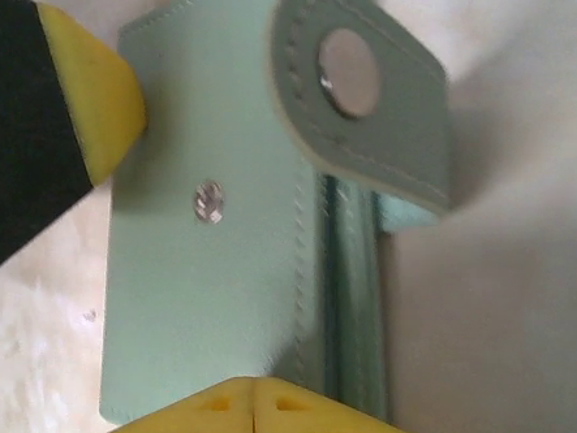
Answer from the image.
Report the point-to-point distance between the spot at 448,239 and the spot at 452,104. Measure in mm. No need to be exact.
23 millimeters
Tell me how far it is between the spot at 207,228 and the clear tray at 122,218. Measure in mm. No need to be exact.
not in the image
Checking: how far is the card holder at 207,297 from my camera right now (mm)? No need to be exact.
104 millimeters
